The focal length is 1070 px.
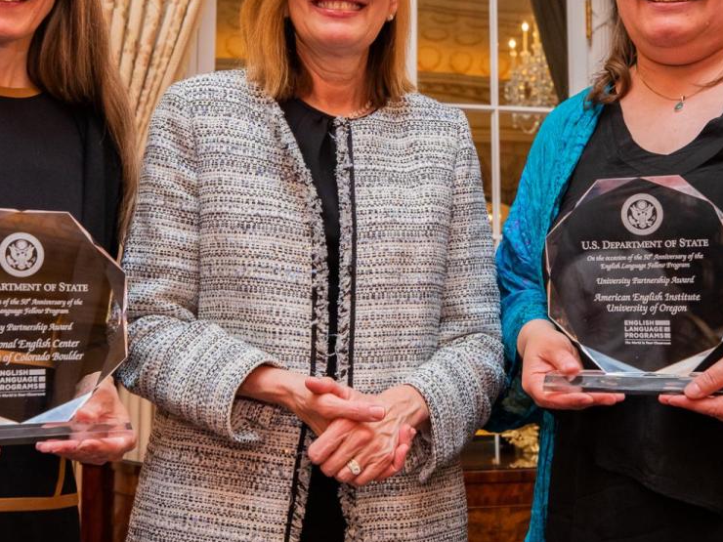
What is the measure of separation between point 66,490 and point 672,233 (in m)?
0.79

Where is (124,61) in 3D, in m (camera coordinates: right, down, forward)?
(-0.82, -0.73, 3.66)

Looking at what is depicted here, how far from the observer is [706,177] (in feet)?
4.41

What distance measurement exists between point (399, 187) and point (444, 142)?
0.12 meters

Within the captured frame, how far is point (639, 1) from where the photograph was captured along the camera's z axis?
1.44 metres

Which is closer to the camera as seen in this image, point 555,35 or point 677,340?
point 677,340

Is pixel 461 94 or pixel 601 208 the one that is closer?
pixel 601 208

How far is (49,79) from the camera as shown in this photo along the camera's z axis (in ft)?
4.60

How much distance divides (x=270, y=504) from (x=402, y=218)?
42 centimetres

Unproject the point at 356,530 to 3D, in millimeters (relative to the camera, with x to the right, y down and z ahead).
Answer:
(-7, 336, 1405)

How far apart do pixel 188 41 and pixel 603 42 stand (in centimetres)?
173

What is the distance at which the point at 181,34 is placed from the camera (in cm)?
373

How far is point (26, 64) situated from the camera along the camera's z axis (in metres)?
1.41

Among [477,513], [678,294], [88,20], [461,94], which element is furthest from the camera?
[461,94]

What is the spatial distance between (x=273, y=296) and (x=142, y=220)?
0.21 meters

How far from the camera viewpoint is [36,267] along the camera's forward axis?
114 cm

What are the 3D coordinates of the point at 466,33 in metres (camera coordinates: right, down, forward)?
(0.43, -0.97, 4.31)

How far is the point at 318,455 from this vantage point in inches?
52.1

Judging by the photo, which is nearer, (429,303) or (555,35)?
(429,303)

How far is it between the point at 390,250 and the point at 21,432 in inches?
22.2

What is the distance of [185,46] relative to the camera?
3749 mm

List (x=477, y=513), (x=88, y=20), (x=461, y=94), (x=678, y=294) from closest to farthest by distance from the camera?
(x=678, y=294), (x=88, y=20), (x=477, y=513), (x=461, y=94)

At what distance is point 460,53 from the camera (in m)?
4.30
